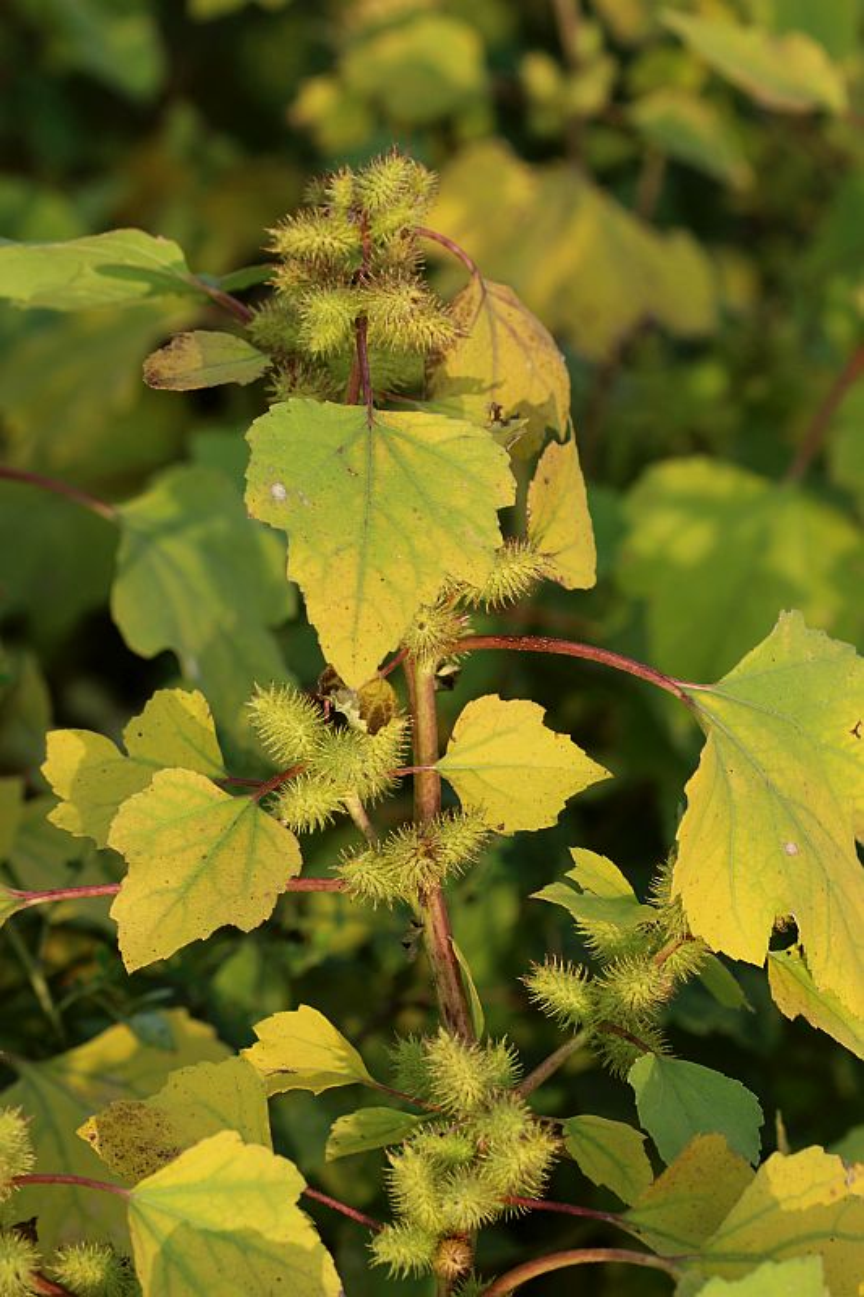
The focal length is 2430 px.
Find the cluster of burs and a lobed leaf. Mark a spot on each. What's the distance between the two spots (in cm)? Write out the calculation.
Cluster of burs: at (352, 282), depth ≈ 58.6 cm
Lobed leaf: at (195, 864), depth ≈ 56.2 cm
Difference in the image plane ≈ 14.3 cm
Depth difference = 58.6 - 56.2 = 2.4 cm
Straight-line distance = sqrt(difference in the image plane^2 + depth difference^2) = sqrt(14.3^2 + 2.4^2) = 14.5 cm
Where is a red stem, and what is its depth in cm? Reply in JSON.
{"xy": [577, 654], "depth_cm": 57.2}
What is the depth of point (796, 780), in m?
0.582
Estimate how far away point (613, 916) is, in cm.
55.7
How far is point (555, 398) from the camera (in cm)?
63.1
